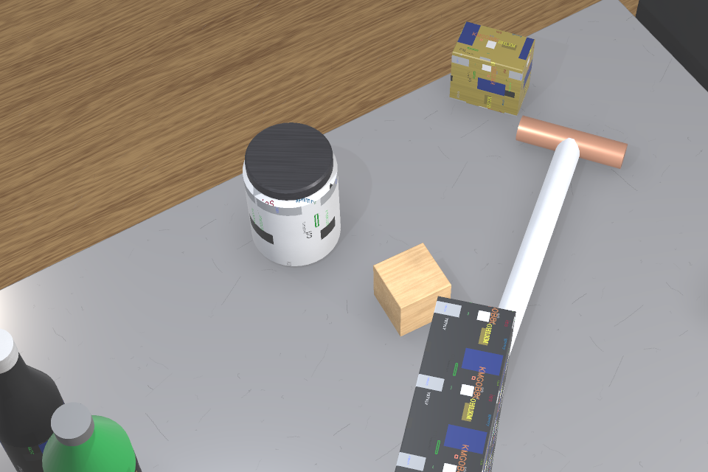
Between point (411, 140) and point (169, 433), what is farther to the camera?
point (411, 140)

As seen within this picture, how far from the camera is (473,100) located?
1412 mm

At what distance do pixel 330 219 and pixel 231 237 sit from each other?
4.67 inches

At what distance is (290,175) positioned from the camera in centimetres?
121.8

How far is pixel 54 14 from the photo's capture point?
97.86 inches

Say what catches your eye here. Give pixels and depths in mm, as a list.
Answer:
- jar (292, 194): 1211 mm
- box (491, 68): 1361 mm

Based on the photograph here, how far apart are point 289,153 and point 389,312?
0.584 ft

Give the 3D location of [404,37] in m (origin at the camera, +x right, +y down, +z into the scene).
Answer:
(0.092, -0.361, 2.435)

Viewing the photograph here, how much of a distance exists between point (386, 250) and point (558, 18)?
125.3cm

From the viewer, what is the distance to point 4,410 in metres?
1.052

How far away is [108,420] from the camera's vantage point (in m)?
1.057

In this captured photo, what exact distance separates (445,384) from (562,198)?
0.481 m

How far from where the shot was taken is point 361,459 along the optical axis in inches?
47.17

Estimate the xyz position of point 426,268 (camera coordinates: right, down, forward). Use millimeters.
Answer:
(67, 30, 1245)

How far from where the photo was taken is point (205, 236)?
133.4 centimetres

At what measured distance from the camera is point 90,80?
239.6cm

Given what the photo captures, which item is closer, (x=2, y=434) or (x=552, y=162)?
(x=2, y=434)

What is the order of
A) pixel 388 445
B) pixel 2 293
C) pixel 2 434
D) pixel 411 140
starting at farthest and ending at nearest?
pixel 411 140
pixel 2 293
pixel 388 445
pixel 2 434
